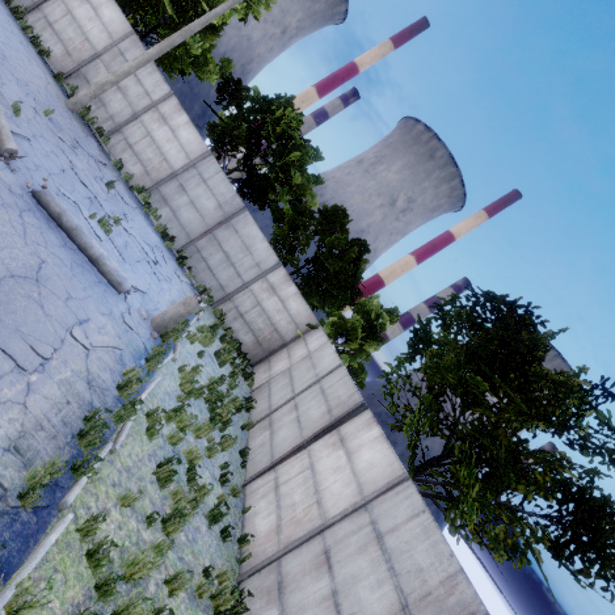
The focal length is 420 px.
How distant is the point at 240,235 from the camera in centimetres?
1832

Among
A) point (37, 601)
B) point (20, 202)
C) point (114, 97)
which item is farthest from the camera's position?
point (114, 97)

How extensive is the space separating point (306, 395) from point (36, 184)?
945cm

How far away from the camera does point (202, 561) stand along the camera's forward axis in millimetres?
7587

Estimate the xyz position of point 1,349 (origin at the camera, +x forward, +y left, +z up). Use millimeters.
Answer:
(5566, 4196, -556)

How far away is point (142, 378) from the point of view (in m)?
8.25

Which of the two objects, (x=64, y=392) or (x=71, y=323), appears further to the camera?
(x=71, y=323)

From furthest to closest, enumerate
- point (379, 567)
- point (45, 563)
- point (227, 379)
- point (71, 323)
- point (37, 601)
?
point (227, 379) > point (71, 323) > point (379, 567) > point (45, 563) > point (37, 601)

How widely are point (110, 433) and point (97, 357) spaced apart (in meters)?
1.56

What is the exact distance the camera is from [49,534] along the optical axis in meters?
4.84

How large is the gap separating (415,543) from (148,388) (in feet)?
18.3

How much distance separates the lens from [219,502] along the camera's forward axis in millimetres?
8623

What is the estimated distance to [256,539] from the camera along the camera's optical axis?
29.9 ft

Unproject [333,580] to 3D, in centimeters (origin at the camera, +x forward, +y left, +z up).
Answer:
(724, -38, -428)

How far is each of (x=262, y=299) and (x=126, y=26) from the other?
12972 millimetres

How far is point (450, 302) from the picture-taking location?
39.7ft

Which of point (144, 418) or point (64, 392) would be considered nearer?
point (64, 392)

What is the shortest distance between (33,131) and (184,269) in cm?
821

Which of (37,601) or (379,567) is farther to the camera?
(379,567)

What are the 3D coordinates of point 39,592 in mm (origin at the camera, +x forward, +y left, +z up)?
(4091, 2531, -2644)

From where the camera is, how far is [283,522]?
909cm

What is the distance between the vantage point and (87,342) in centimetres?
760

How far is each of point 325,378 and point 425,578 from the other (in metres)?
7.57
